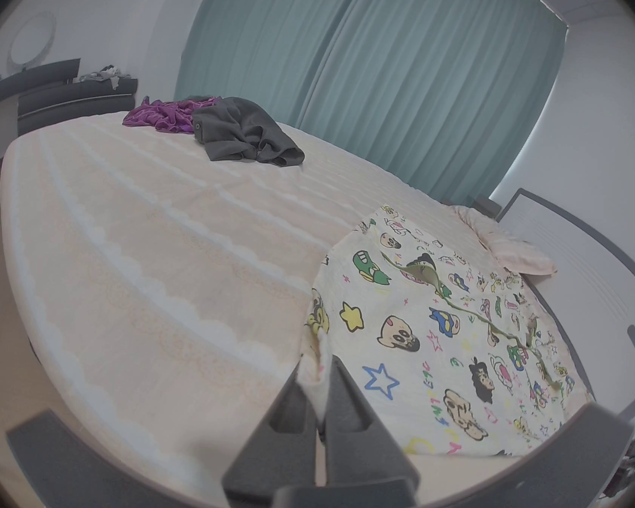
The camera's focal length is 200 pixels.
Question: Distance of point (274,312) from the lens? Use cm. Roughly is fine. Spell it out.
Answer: Fourteen centimetres.

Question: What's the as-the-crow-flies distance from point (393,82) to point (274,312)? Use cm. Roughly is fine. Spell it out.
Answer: One hundred seventy-three centimetres.

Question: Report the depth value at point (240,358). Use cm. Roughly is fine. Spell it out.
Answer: Ten centimetres.

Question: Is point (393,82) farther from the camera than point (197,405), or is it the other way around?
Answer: Point (393,82).

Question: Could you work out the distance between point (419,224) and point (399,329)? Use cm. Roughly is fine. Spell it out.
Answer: Forty-four centimetres.

